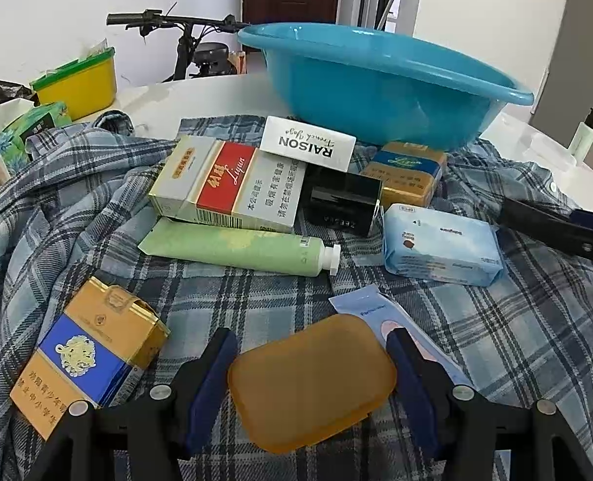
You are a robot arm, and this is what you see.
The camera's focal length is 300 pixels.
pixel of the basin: (386, 110)
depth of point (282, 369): 0.099 m
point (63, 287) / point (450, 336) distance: 0.214 m
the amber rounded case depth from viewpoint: 0.095 m
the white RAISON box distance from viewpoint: 0.174 m
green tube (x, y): (239, 248)
